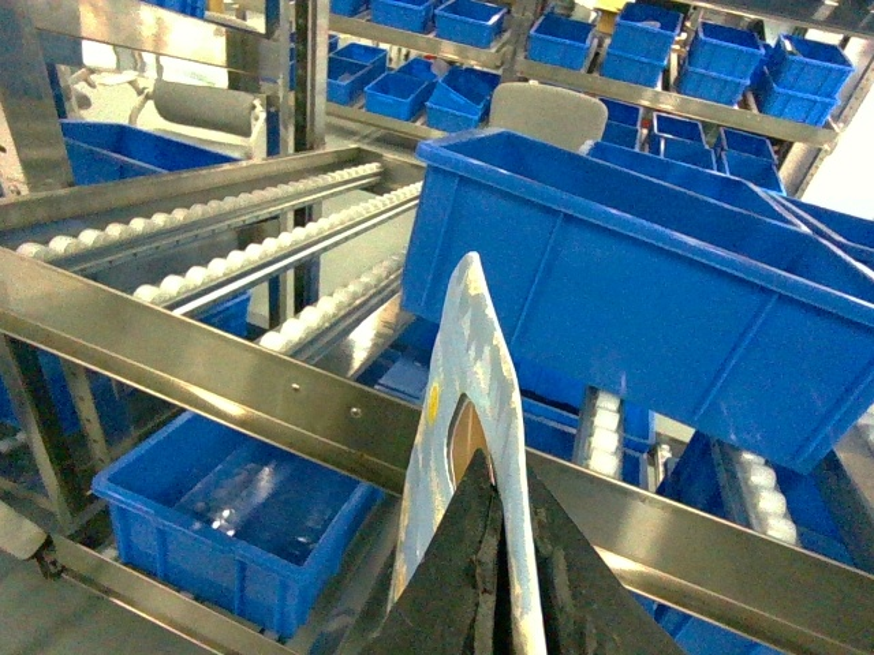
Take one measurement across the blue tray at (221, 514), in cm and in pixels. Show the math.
True size ≈ 37.7 cm
Endpoints: (110, 465), (338, 566)
Apparent size = √((338 − 110)² + (566 − 465)²) = 249 px
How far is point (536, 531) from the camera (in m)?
0.075
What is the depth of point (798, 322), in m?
0.471
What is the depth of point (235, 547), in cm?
76.7
